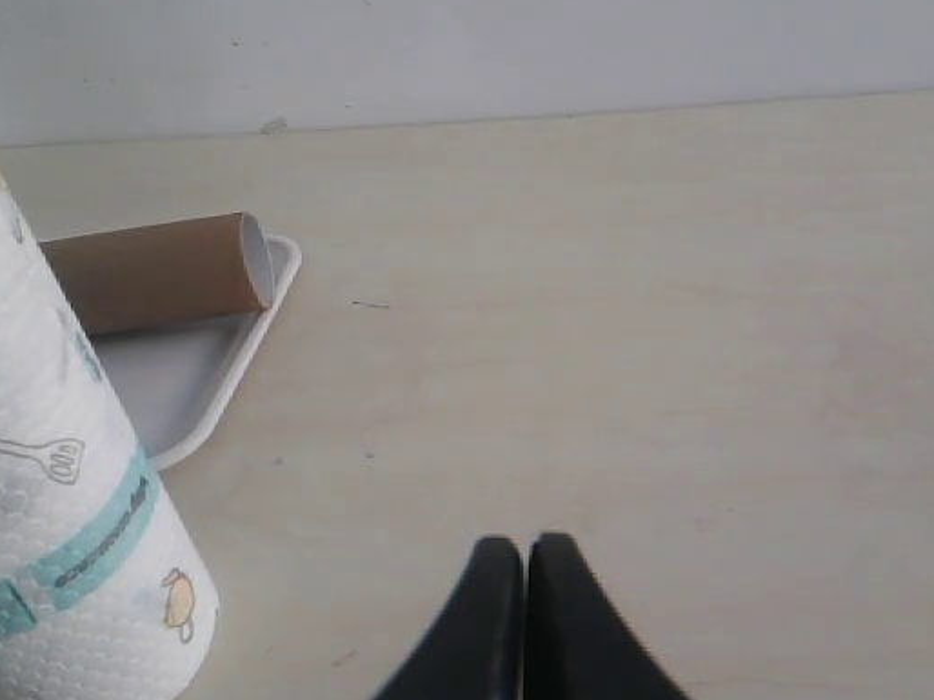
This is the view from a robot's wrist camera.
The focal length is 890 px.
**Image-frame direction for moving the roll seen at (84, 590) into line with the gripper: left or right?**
right

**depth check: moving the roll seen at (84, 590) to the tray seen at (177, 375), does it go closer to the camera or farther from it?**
farther

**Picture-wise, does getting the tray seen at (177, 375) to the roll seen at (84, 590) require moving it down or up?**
down

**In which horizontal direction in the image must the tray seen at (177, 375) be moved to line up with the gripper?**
right

